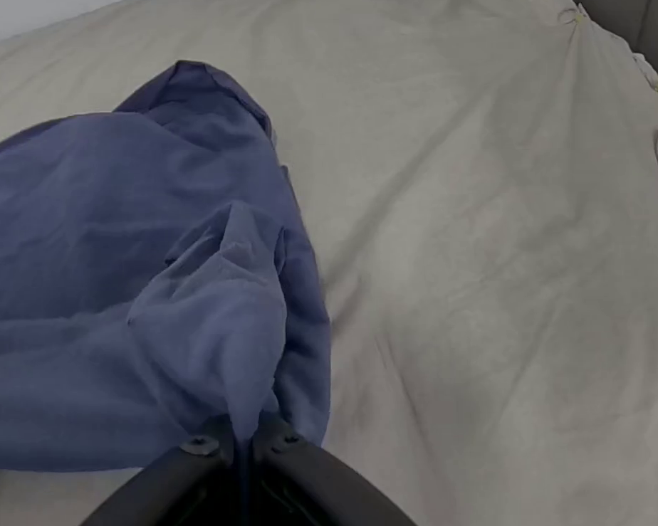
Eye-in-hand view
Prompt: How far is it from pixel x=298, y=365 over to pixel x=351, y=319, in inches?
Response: 2.4 in

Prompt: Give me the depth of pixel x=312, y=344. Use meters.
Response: 0.186 m

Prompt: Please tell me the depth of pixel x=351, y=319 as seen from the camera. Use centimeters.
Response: 23.1 cm

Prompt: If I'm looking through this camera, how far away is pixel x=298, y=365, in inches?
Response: 6.9 in

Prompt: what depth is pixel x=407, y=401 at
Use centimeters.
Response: 20.2 cm

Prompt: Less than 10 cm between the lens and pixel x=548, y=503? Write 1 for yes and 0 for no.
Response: 0

